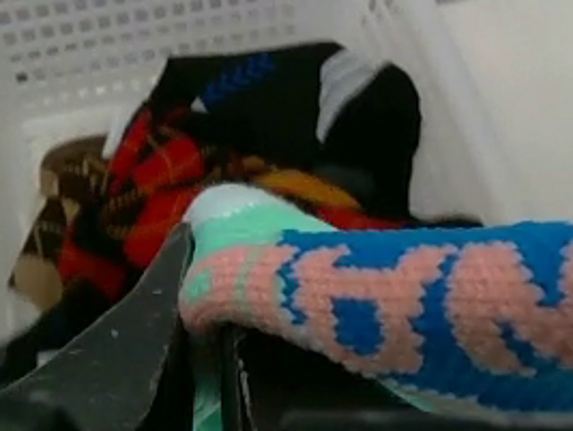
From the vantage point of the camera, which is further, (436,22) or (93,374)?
(436,22)

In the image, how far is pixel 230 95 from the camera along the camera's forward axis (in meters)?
0.431

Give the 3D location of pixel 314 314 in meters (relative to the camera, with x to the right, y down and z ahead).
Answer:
(0.003, 0.009, 0.083)

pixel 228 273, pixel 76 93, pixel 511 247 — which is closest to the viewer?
pixel 511 247

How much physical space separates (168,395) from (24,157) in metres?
0.416

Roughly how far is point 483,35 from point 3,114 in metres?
0.298

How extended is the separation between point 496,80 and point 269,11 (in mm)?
148

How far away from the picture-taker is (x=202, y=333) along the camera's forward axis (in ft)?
0.331

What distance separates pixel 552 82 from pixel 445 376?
470 mm

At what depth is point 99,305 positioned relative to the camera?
348 mm

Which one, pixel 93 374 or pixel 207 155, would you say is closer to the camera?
pixel 93 374

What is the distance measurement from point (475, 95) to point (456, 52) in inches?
0.98

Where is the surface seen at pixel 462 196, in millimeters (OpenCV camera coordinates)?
(76, -9, 374)

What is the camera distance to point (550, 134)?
49.5cm

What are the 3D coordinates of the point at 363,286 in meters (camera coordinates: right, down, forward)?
(0.007, 0.006, 0.080)

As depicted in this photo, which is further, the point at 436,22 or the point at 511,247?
the point at 436,22

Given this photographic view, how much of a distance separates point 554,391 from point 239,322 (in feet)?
0.123

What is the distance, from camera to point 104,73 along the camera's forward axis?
474 millimetres

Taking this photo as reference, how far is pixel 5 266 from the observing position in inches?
16.82

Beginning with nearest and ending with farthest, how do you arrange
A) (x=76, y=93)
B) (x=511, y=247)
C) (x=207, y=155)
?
1. (x=511, y=247)
2. (x=207, y=155)
3. (x=76, y=93)

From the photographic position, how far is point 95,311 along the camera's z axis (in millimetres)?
347

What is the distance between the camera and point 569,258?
0.070m

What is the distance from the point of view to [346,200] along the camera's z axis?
0.365 metres
